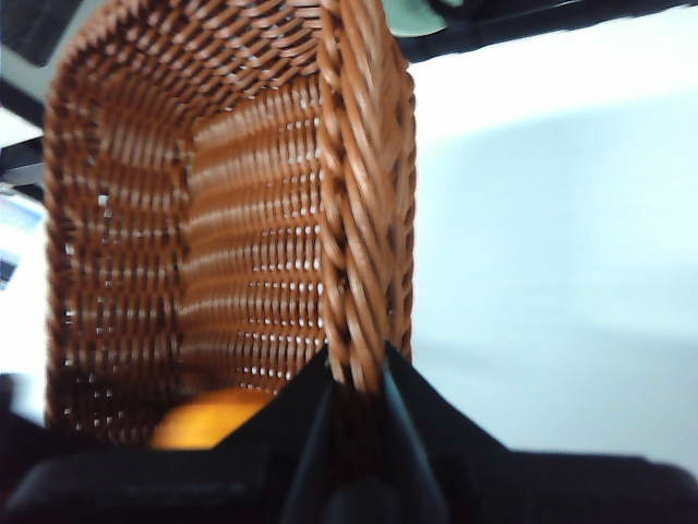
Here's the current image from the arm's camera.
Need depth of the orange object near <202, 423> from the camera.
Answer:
20.7cm
